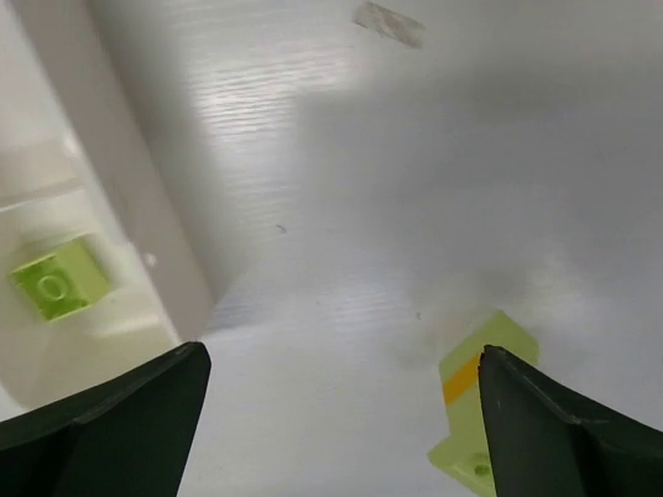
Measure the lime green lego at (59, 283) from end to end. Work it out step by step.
Real size ≈ 3.6 cm
Opposite edges: (30, 298), (97, 265)
Size in pixels = sqrt((97 - 30)^2 + (298 - 265)^2) = 75 px
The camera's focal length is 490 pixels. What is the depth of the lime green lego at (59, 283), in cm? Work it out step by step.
Distance from the camera = focal length * real size / size in pixels = 490 * 3.6 / 75 = 23.5 cm
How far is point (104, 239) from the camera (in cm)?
25.1
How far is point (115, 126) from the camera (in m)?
0.20
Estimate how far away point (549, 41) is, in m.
0.20
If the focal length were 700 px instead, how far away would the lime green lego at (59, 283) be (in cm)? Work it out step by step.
Distance from the camera = focal length * real size / size in pixels = 700 * 3.6 / 75 = 33.6 cm
